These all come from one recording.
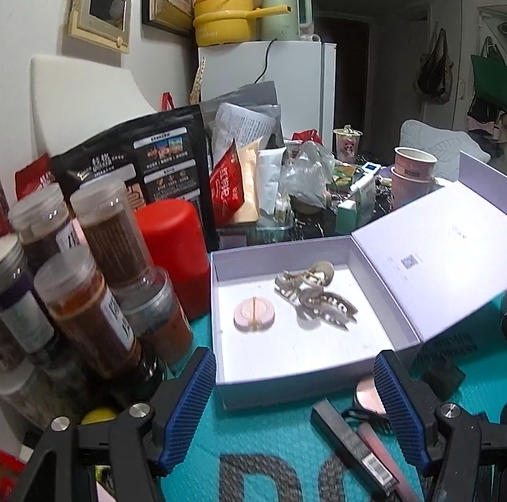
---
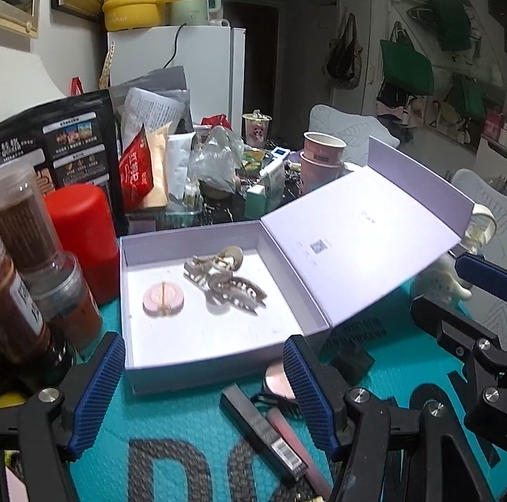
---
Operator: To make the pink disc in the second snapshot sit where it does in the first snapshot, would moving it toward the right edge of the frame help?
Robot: yes
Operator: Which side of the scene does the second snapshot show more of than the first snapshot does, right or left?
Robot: right
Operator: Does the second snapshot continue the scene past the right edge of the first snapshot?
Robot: yes
